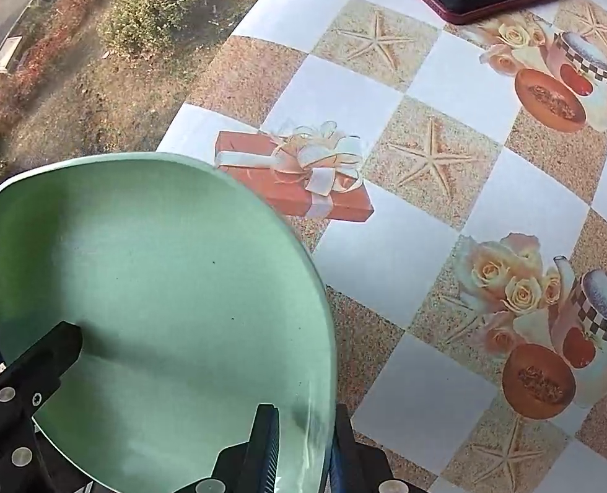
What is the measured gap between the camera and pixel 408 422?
190 millimetres

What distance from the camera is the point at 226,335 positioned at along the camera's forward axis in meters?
0.12

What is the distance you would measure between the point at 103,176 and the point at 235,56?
0.17 metres

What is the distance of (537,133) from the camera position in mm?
194

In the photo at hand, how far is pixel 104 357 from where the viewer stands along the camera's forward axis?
13.0 cm

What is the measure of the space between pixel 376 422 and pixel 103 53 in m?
1.64

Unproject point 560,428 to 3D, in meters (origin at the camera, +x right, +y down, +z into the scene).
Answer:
(0.156, 0.100, 0.170)

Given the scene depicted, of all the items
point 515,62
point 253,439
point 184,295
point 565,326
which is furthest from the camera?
point 515,62

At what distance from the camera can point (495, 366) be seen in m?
0.18

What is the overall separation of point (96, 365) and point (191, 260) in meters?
0.07

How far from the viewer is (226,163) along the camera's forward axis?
0.738 feet

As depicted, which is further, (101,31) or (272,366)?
(101,31)

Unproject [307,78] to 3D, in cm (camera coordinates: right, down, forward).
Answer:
(0.3, -10.6, 22.3)

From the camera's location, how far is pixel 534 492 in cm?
16.7

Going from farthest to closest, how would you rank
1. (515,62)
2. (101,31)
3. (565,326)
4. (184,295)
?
(101,31)
(515,62)
(565,326)
(184,295)

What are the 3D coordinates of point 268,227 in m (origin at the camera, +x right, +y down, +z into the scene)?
(-0.009, -0.005, 0.102)

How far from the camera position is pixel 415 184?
0.673 ft

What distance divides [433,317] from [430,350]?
1.8cm

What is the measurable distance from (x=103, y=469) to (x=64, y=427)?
2.6cm

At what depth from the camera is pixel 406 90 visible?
0.698 ft

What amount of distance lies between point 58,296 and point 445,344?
0.19 m

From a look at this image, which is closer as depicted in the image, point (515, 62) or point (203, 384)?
point (203, 384)

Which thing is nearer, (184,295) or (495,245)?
(184,295)
